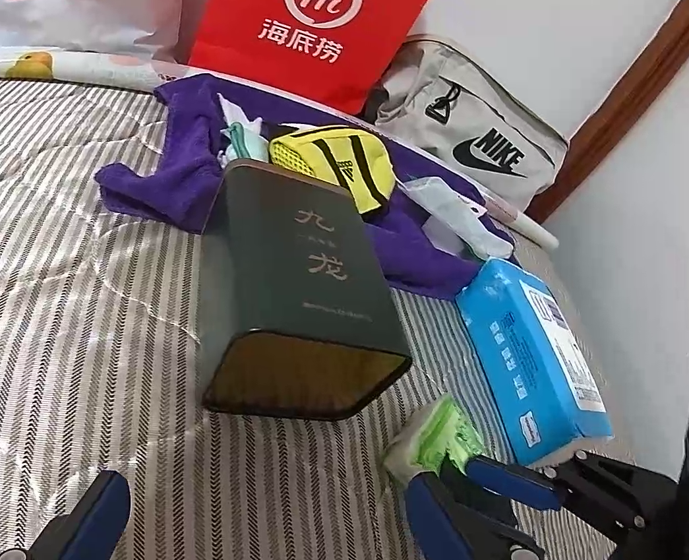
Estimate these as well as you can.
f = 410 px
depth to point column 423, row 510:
9.5 centimetres.
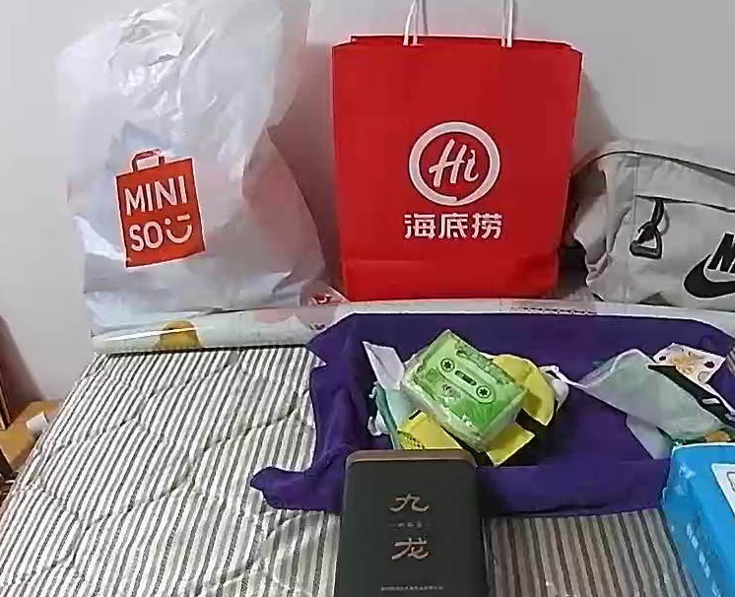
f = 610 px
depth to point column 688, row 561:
31.9 centimetres.
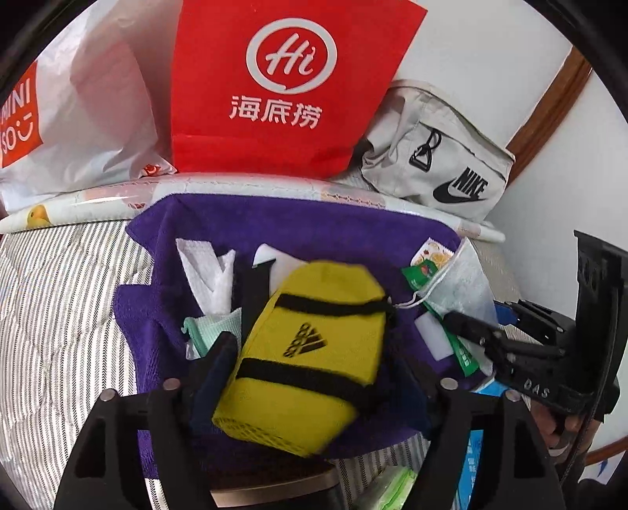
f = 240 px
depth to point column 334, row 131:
24.5 centimetres.
